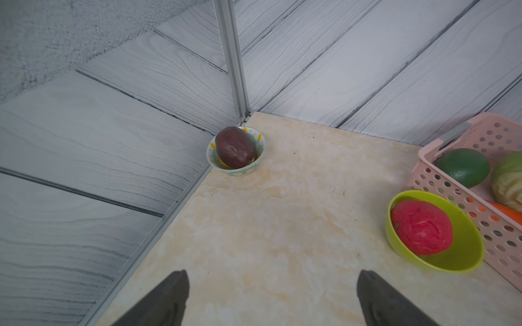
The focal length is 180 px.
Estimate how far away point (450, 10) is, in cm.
28.6
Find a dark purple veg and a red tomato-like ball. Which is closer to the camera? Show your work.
Dark purple veg: pixel (234, 145), depth ≈ 34.1 cm
Red tomato-like ball: pixel (423, 226), depth ≈ 23.1 cm
Depths: 23.1 < 34.1
Closer to the camera: red tomato-like ball
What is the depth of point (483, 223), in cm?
24.5
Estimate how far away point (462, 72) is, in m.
0.321
